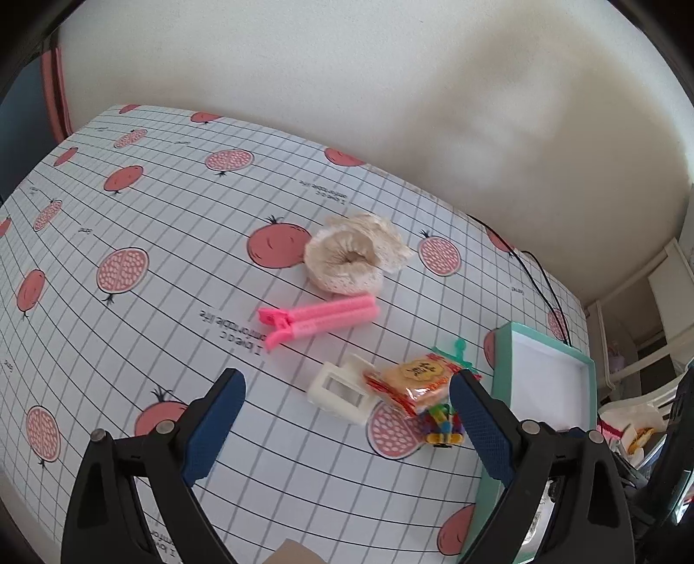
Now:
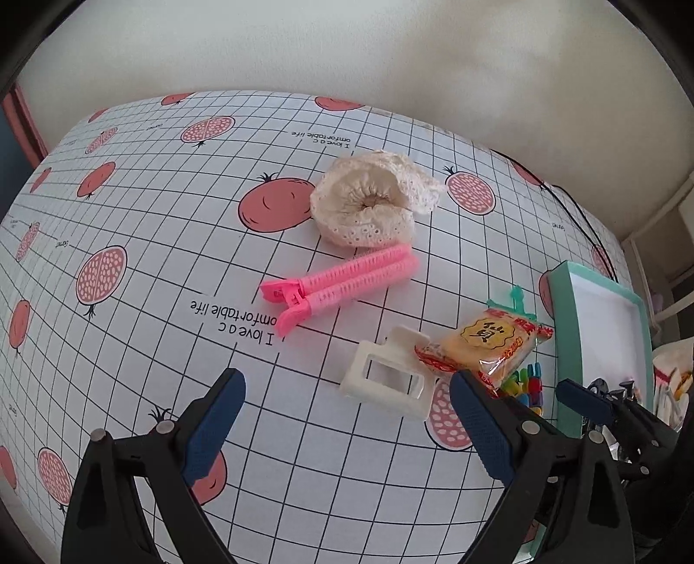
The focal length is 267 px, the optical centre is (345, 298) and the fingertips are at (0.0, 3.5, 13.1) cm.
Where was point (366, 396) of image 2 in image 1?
[324, 404]
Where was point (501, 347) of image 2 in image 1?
[428, 381]
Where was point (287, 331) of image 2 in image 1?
[273, 347]
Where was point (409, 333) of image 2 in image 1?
[360, 362]
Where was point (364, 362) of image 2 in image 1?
[325, 378]
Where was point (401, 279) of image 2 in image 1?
[364, 321]
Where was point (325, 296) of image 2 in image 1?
[304, 326]
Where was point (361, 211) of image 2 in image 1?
[342, 265]
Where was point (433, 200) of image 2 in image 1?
[400, 263]
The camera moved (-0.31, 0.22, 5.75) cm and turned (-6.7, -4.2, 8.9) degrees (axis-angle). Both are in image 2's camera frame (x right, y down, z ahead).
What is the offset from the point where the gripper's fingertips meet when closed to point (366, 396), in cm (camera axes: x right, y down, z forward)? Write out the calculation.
Same point in image 1: (324, 404)
Lens distortion: too large to triangulate
Estimated depth: about 12.9 cm
Right of the camera: about 1.0 cm
Down from the camera: about 5.0 cm
From the fingertips = (right, down, depth) - fingertips = (1.0, 5.0, 12.9) - (0.0, 3.5, 13.1) = (1.0, 1.5, -0.2) cm
Between the fingers? maybe
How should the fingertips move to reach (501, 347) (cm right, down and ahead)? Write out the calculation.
Same point in image 1: (428, 381)
Lens distortion: too large to triangulate
Estimated depth: about 12.4 cm
Right of the camera: about 8.3 cm
Down from the camera: about 2.6 cm
From the fingertips = (right, down, depth) - fingertips = (8.3, 2.6, 12.4) - (0.0, 3.5, 13.1) = (8.3, -0.9, -0.7) cm
Between the fingers? no
